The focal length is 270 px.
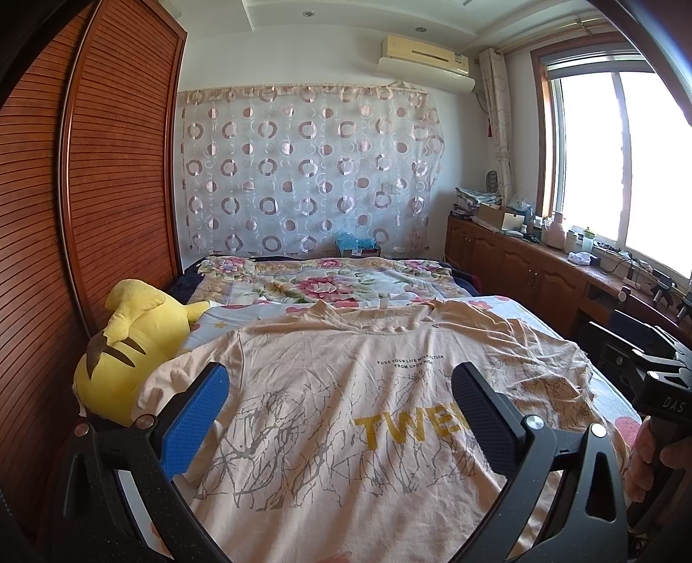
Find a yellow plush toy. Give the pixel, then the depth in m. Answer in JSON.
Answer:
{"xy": [129, 346], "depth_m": 0.441}

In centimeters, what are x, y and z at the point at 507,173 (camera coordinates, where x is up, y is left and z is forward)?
(99.5, -141.1, 177.9)

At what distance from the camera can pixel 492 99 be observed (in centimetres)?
159.1

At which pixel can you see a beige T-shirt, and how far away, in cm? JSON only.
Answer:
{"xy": [346, 389], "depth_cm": 30.0}

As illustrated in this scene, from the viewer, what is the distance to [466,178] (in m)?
2.141

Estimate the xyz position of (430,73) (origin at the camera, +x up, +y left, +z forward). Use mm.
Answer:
(1772, -735, 1552)

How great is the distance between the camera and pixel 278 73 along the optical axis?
1601mm

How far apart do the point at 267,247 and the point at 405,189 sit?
4.102 ft

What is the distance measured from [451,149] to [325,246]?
1.454m

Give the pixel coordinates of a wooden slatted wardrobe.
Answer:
[108,195]

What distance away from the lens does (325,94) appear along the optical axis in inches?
67.54

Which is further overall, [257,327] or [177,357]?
[257,327]

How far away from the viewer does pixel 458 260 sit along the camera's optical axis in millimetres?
2135

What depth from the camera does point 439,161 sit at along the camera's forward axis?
6.721ft

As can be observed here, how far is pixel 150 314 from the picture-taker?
51.4 cm

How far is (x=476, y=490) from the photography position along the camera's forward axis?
164 millimetres

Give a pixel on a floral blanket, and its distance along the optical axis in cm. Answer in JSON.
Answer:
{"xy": [328, 285], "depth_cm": 124.7}

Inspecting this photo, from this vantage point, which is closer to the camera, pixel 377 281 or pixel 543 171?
pixel 377 281

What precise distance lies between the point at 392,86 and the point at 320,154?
0.903m

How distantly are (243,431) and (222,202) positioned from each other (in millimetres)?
2116

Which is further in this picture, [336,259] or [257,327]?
[336,259]
